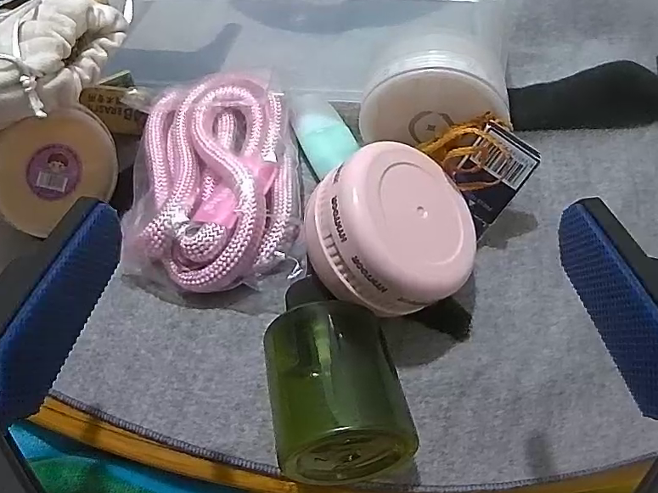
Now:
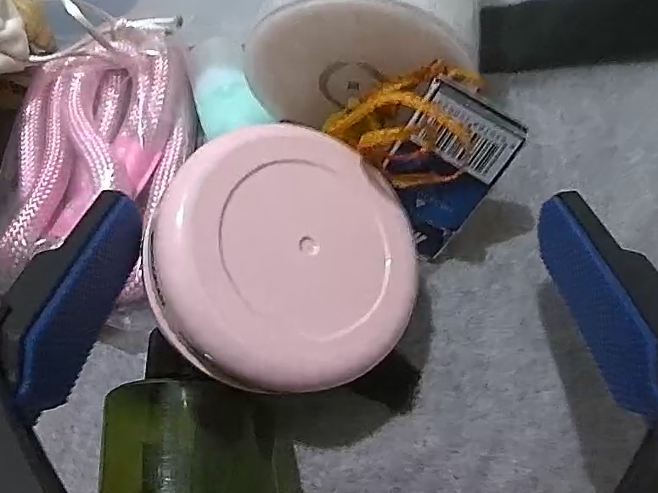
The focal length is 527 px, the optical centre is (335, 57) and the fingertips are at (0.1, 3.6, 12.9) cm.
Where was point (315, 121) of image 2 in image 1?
[413, 145]
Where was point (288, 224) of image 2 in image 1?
[410, 200]
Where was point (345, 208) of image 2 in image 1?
[437, 195]
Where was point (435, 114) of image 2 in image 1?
[489, 143]
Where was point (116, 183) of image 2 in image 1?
[254, 187]
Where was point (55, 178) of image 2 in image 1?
[192, 182]
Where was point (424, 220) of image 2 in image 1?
[473, 214]
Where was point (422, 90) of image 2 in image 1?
[480, 128]
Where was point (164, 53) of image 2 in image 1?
[275, 100]
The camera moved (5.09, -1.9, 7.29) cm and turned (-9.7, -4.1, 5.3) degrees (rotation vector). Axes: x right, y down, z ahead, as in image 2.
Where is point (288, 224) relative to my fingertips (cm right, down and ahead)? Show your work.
Same point in image 1: (410, 200)
Lens distortion: small
Without the rotation = (410, 200) rotated by (9.7, 4.1, -5.3) degrees = (455, 100)
Shift in x = 455 − 288 = 167 px
Pixels from centre = 455 − 335 = 120 px
Depth = (focal length × move right − pixels from centre × move ahead) / shift = (527 × 5.09 − 120 × 7.29) / 167 = (2682.43 − 874.8) / 167 = 1807.63 / 167 = 10.8 cm
Right of the camera ≈ -1.0 cm
Down from the camera ≈ 3.6 cm
Offset = (right, down, depth) − fingertips = (-1.0, 3.6, 10.8) − (0.1, 3.6, 12.9) = (-1.1, 0.0, -2.1) cm
Between the fingers? yes
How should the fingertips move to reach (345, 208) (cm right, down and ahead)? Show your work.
Same point in image 1: (437, 195)
Lens distortion: small
Without the rotation = (437, 195) rotated by (9.7, 4.1, -5.3) degrees = (482, 93)
Shift in x = 482 − 345 = 137 px
Pixels from centre = 482 − 335 = 147 px
Depth = (focal length × move right − pixels from centre × move ahead) / shift = (527 × 5.09 − 147 × 7.29) / 137 = (2682.43 − 1071.63) / 137 = 1610.8 / 137 = 11.8 cm
Right of the camera = (x − centre x) × depth / focal length = (345 − 335) × 11.8 / 527 = 0.2 cm
Down from the camera = (y − centre y) × depth / focal length = (208 − 57) × 11.8 / 527 = 3.4 cm
Offset = (right, down, depth) − fingertips = (0.2, 3.4, 11.8) − (0.1, 3.6, 12.9) = (0.1, -0.2, -1.1) cm
Between the fingers? yes
